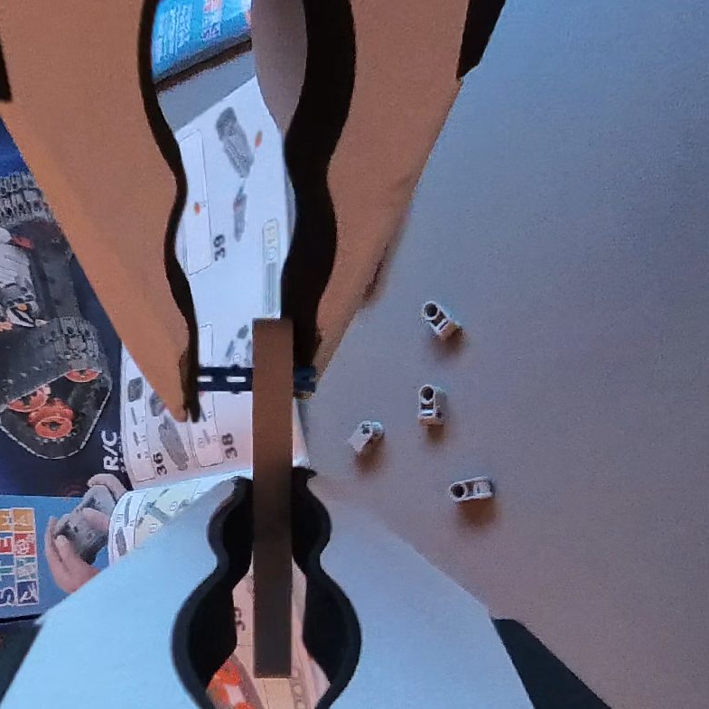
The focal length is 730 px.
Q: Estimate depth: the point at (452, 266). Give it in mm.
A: about 308 millimetres
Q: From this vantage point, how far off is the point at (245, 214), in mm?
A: about 378 millimetres
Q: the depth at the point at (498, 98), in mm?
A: about 311 millimetres
